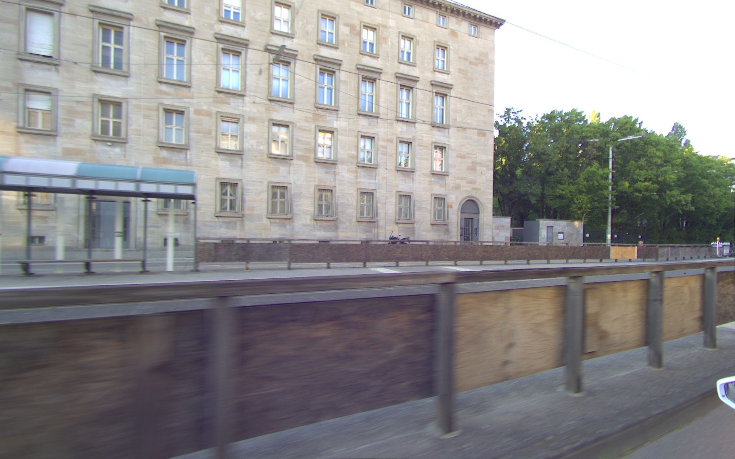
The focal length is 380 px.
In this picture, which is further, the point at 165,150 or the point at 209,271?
the point at 165,150

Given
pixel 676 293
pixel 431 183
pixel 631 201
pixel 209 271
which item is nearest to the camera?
pixel 676 293

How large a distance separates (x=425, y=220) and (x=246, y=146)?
15.1 metres

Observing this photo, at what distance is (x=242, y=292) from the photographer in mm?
9023

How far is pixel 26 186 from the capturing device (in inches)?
408

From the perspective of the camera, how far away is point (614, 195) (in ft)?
139

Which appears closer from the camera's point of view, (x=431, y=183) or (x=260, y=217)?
(x=260, y=217)

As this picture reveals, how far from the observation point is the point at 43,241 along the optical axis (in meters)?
21.3

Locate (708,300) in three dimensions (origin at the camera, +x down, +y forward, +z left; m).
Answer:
(0.82, 4.74, -4.25)

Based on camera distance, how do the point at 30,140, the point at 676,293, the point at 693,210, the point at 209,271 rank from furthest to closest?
1. the point at 693,210
2. the point at 30,140
3. the point at 209,271
4. the point at 676,293

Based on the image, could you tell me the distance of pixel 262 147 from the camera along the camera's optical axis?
26110mm

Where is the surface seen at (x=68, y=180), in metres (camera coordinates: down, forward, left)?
(-1.25, 9.49, 7.60)

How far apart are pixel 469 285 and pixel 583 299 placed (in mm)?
7145

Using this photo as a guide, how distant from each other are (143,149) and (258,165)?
6.89 metres

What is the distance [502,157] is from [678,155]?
19.6 m

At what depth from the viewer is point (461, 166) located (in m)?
33.1

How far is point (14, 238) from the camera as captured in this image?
20709mm

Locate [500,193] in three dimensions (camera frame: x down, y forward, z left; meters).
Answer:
(-4.18, 42.68, -14.80)

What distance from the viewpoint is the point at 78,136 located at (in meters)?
21.8

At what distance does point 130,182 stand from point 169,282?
2884mm

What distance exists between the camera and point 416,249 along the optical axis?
15481 millimetres

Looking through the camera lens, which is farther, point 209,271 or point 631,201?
point 631,201

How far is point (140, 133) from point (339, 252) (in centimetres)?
1705
